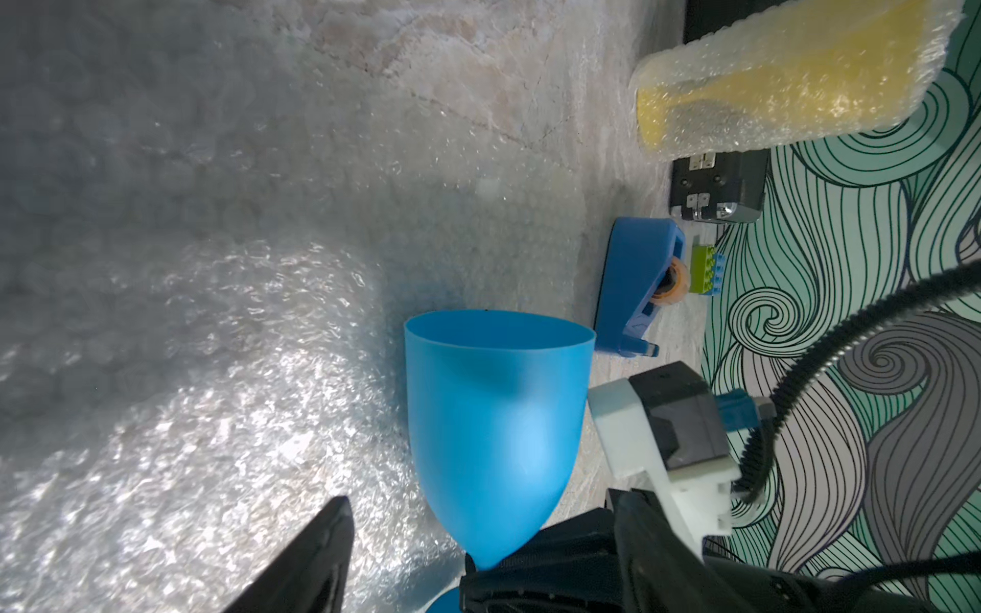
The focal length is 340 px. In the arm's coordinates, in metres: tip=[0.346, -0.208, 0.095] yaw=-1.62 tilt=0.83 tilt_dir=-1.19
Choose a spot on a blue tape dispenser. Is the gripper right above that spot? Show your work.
Blue tape dispenser: pixel (636, 281)
Spot straight below the gripper: (351, 410)
Offset right in the image ≈ 0.227 m
Offset up in the image ≈ 0.044 m
Image right, in the arm's axes = (cos(yaw), sin(yaw)) = (cos(-1.62), sin(-1.62)) = (-0.049, -0.999)
Image up, in the arm's axes = (-sin(yaw), cos(yaw)) = (0.999, -0.049)
Move = offset right × image right + offset up × image up = 0.227 × (-0.049, -0.999) + 0.044 × (0.999, -0.049) = (0.033, -0.229) m
New position = tip + move = (0.346, -0.208) + (0.033, -0.229) = (0.379, -0.437) m
Distance to move = √(0.033² + (-0.229)²) = 0.231 m
Lined up (within 0.02 m)? 0.231 ≥ 0.02, so no
